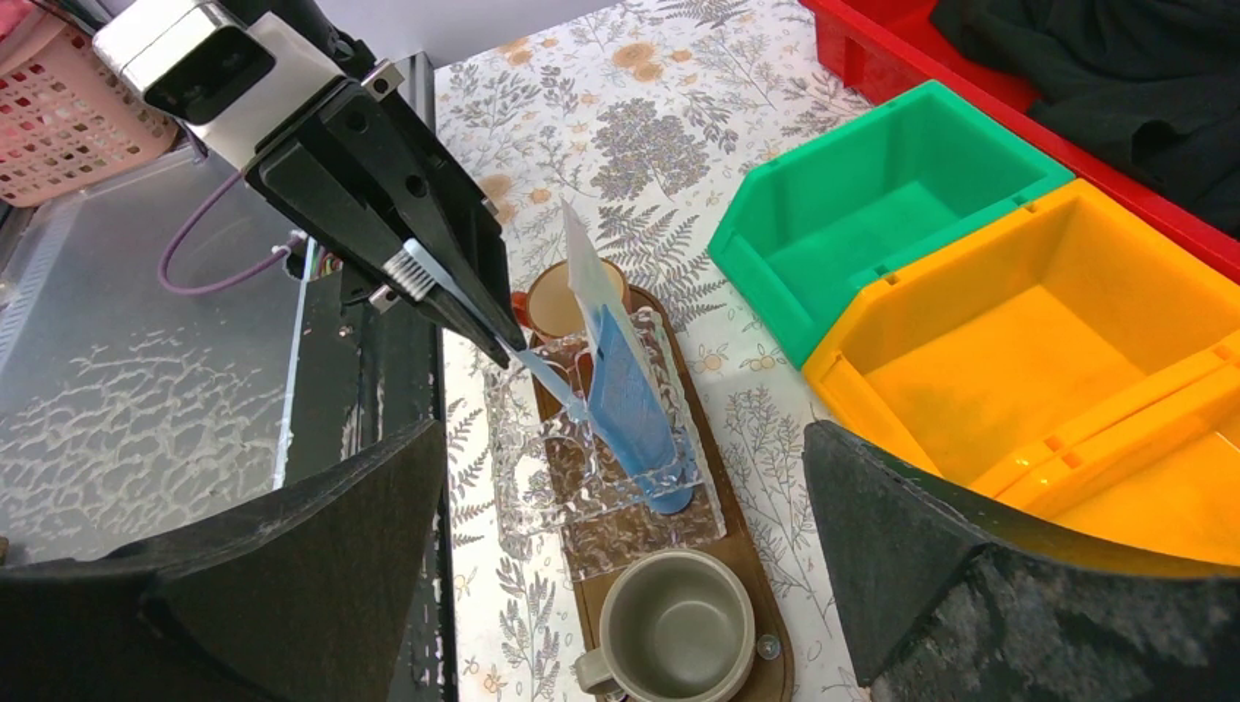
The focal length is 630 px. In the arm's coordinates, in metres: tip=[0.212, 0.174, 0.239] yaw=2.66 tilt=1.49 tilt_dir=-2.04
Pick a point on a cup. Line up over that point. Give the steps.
Cup: pixel (677, 632)
Going straight down, the gripper lands at: (722, 621)
Error right in the picture ~ -0.022 m
Error up in the picture ~ -0.003 m
Picture right, in the arm's axes = (cos(yaw), sin(yaw)) = (cos(2.66), sin(2.66)) = (-0.886, 0.463)
Picture up, in the arm's axes = (-sin(yaw), cos(yaw)) = (-0.463, -0.886)
Move = error right * picture right + error up * picture up = -0.022 * (-0.886, 0.463) + (-0.003) * (-0.463, -0.886) = (0.021, -0.008) m
Goal = tip + move = (0.212, 0.174) + (0.021, -0.008) = (0.233, 0.166) m
Length of the move = sqrt(0.021**2 + (-0.008)**2) = 0.022 m
Lined up before the move (within 0.02 m)? 0.022 >= 0.02, so no
